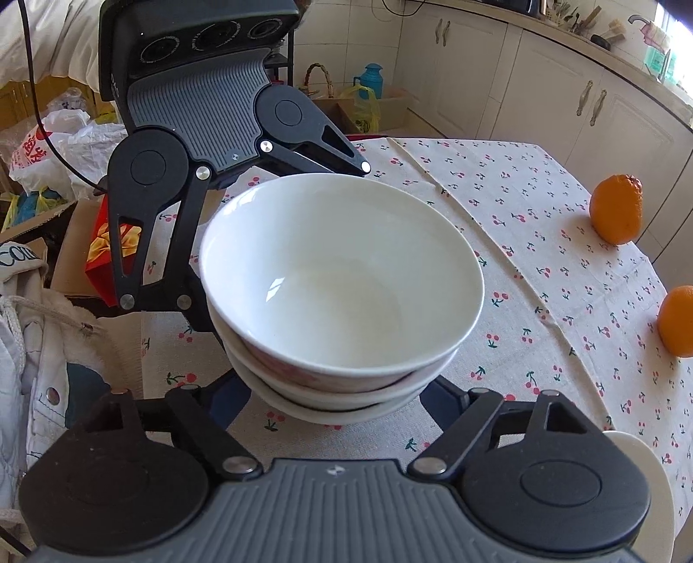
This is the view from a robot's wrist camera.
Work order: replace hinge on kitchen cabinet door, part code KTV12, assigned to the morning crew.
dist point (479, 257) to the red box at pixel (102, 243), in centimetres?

Roughly 52.6 centimetres.

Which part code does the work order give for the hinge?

The part code for the hinge is KTV12.

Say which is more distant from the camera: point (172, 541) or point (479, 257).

My answer is point (479, 257).

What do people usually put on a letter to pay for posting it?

A postage stamp

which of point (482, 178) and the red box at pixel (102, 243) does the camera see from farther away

It would be the red box at pixel (102, 243).

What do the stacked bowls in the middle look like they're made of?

Glazed ceramic or porcelain

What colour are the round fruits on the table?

Orange

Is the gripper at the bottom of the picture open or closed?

Open, with its fingers apart

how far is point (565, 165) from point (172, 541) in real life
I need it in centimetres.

~125.2 centimetres

